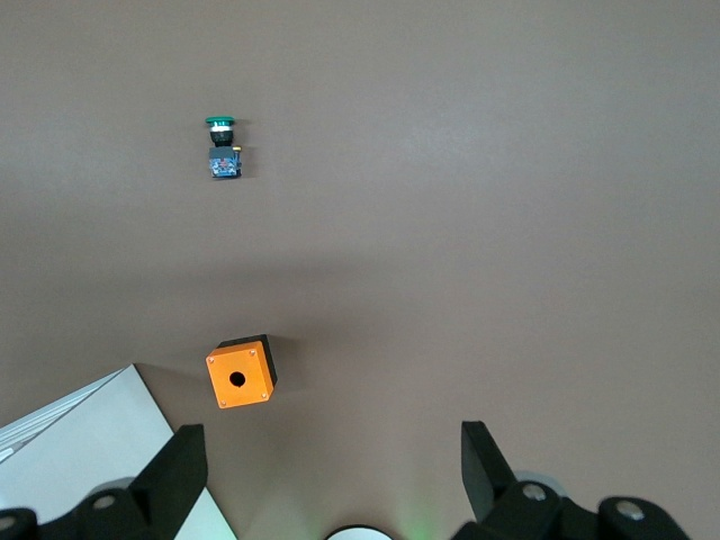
Point (x=555, y=295) is at a depth of 63.8 cm.
Point (x=290, y=262) lies at roughly 63.6 cm from the camera.
As far as I can tell, point (x=251, y=316) is 65.3 cm from the camera.
Along the camera's viewing axis, point (x=333, y=300) is 64.6 cm out.
The actual distance between point (x=555, y=295) and point (x=336, y=311) is close to 32.2 cm.
